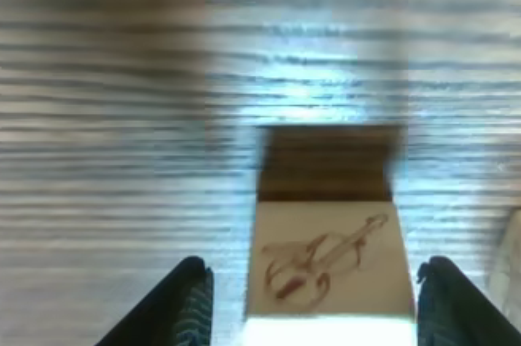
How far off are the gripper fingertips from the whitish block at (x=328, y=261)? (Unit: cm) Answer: Around 0.7 centimetres, I'd say.
